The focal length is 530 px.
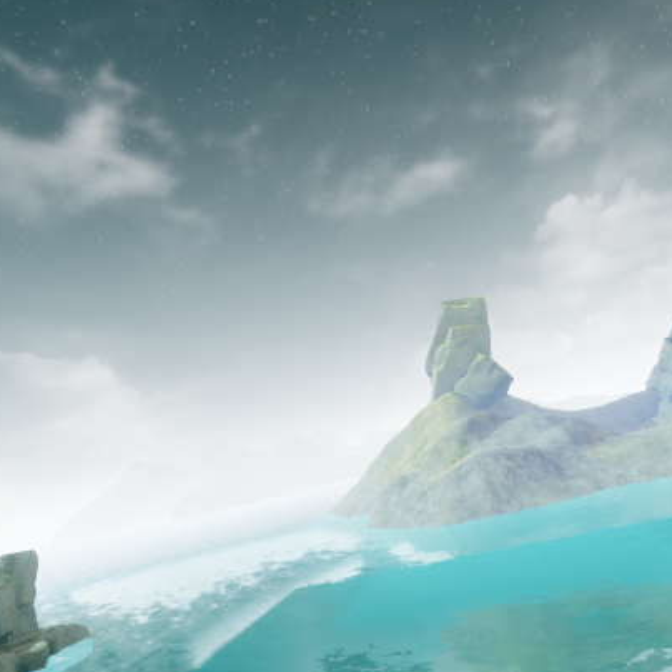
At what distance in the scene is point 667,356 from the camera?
61627 millimetres

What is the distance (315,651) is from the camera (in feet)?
108

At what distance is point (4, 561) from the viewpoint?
97.4 feet

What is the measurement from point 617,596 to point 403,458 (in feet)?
130

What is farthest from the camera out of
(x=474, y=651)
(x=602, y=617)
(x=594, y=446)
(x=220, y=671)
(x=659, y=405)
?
(x=659, y=405)

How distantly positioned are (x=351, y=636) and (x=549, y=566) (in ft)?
42.2

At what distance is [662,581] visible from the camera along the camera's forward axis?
2495cm

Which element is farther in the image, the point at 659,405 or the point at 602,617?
the point at 659,405

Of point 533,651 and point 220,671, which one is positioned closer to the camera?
point 533,651

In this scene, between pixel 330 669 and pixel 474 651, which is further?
pixel 330 669

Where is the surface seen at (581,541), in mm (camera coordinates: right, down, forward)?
(15116, 12736, 30528)

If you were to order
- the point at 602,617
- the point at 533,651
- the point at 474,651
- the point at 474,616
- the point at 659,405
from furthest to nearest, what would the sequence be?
the point at 659,405, the point at 474,616, the point at 474,651, the point at 533,651, the point at 602,617

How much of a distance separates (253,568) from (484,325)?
45.0 metres

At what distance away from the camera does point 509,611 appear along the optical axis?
92.9ft

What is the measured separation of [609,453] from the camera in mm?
40982

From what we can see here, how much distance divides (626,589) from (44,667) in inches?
1162

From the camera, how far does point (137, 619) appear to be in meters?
62.2

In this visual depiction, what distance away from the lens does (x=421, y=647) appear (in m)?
27.6

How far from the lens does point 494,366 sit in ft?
223

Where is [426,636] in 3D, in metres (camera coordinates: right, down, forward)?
(5.36, 17.70, 28.85)

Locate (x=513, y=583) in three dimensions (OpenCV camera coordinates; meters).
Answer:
(10.65, 14.89, 29.62)

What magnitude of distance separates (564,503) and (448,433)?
621 inches

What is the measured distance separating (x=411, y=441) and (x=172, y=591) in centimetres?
3623
